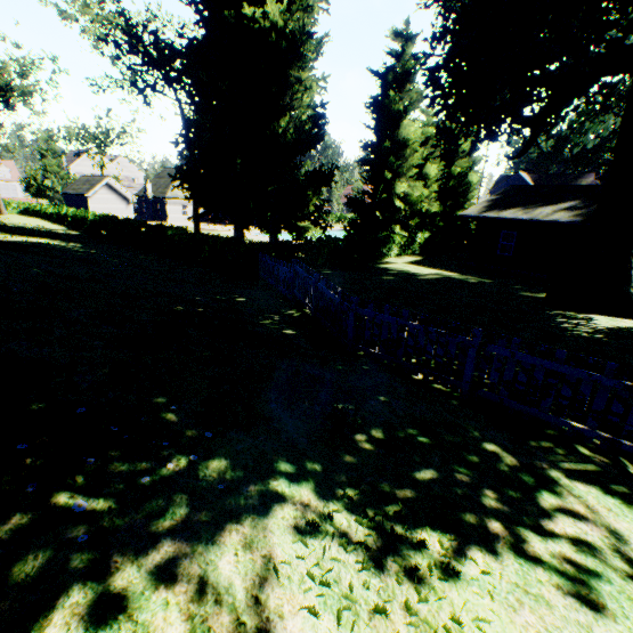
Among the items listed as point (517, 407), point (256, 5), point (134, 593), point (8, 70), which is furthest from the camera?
point (8, 70)

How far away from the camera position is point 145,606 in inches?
88.3

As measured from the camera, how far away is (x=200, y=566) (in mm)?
2559

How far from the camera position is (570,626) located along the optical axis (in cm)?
269

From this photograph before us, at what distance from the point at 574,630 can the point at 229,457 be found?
3159 millimetres

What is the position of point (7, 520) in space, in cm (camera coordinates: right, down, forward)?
(-237, 157, 269)

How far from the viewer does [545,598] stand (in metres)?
2.88

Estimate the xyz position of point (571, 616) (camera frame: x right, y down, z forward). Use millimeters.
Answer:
(1986, 2343, 2776)

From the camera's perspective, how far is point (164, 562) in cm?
254

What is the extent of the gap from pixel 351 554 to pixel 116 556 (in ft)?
5.88

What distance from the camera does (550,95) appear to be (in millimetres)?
18022

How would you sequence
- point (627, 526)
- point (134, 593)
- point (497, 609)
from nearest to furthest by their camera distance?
1. point (134, 593)
2. point (497, 609)
3. point (627, 526)

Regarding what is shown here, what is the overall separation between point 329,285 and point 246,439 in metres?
5.40

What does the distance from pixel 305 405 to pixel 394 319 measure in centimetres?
276

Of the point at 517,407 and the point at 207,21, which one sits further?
the point at 207,21

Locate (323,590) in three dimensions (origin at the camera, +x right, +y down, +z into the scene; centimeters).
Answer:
(5, 202, 261)

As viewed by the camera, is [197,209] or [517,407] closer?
[517,407]

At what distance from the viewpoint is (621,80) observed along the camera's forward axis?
19.2 meters

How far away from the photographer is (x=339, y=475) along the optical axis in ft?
12.6

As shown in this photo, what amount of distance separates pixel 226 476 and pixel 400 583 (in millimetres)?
1776

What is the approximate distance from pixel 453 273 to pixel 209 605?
24.3 meters

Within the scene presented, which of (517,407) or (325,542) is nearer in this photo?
(325,542)

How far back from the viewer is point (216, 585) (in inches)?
96.8
